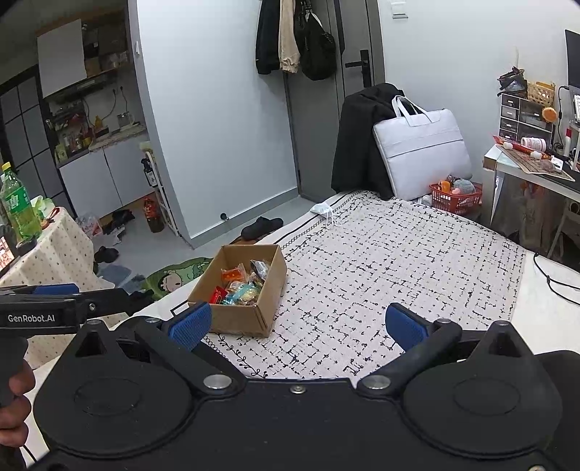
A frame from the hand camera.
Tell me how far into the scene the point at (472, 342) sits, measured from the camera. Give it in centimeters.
I'd estimate 8 centimeters.
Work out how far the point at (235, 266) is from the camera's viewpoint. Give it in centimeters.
I'd estimate 69 centimeters.
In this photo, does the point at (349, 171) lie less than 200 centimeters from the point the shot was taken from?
yes
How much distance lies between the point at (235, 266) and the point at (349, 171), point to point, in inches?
Just about 21 inches.
